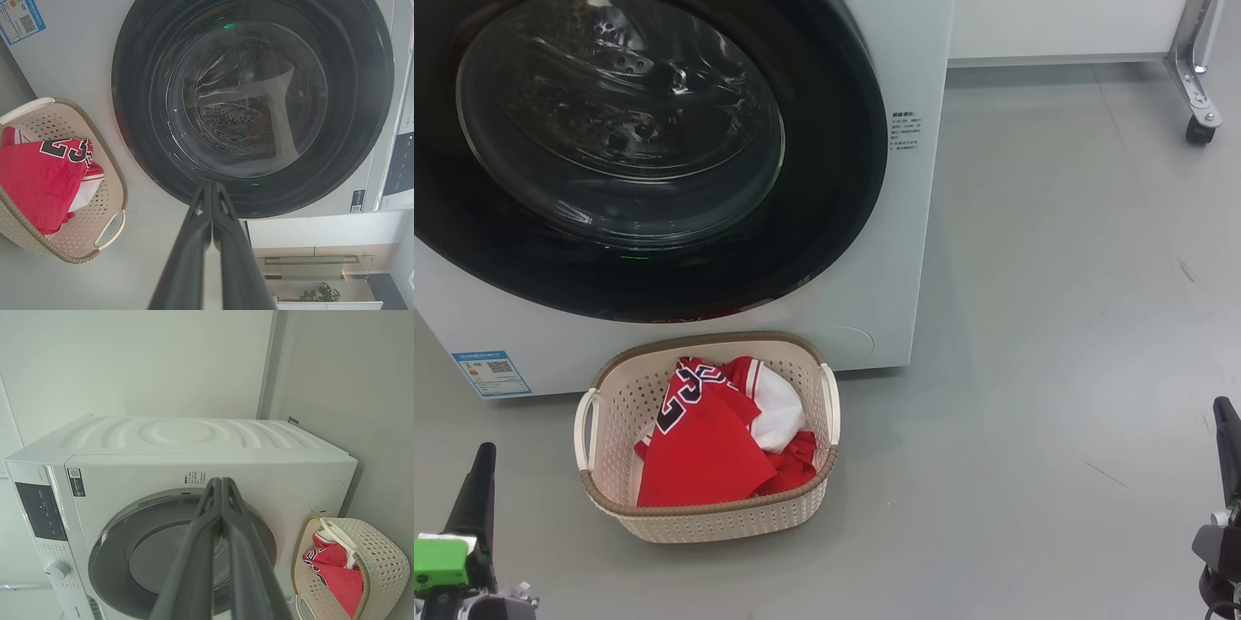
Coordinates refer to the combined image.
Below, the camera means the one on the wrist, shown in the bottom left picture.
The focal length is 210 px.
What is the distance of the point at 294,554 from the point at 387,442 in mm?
385

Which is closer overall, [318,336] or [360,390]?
[360,390]

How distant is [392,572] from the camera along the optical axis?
368 mm

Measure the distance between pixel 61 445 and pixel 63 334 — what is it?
0.612 meters

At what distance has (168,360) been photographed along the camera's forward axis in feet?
3.059

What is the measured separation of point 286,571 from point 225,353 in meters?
0.900

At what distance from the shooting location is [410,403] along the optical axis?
0.425 metres

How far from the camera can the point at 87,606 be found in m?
0.588

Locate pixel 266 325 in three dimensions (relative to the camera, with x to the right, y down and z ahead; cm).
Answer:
(25.1, -59.7, 92.3)

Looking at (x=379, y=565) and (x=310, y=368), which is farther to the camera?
(x=310, y=368)

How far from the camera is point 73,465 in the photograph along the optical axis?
43.5cm

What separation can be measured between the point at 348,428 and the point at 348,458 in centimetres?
13.3

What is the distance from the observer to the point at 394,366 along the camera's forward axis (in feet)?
1.523

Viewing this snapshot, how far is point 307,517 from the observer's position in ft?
1.793

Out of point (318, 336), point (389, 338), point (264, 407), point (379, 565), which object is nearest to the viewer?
point (379, 565)

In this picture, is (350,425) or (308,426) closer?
(350,425)

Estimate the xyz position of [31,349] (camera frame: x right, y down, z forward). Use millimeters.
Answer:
(-692, -456, 854)

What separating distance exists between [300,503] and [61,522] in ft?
1.937

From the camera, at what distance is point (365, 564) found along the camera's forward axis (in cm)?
36.1

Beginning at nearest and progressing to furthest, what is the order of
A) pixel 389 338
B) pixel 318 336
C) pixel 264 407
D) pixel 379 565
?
pixel 379 565 → pixel 389 338 → pixel 318 336 → pixel 264 407

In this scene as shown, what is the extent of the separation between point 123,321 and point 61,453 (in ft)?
2.159

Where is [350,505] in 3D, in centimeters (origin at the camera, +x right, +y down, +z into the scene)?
(41.0, 11.4, 57.2)

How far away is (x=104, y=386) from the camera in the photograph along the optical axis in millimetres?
942
